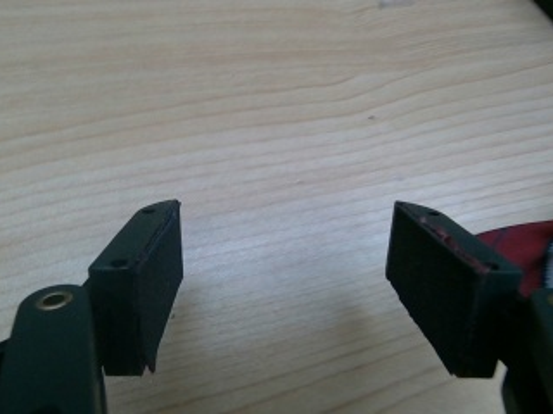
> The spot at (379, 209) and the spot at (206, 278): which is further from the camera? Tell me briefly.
the spot at (379, 209)
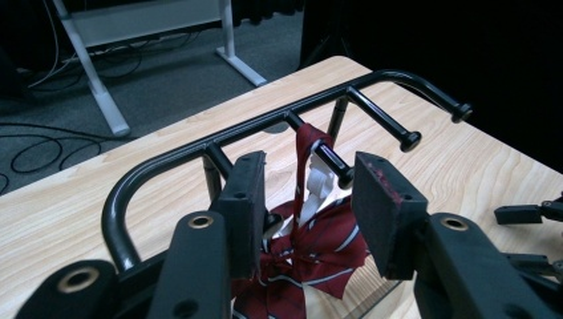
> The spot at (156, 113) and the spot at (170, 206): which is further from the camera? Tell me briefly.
the spot at (156, 113)
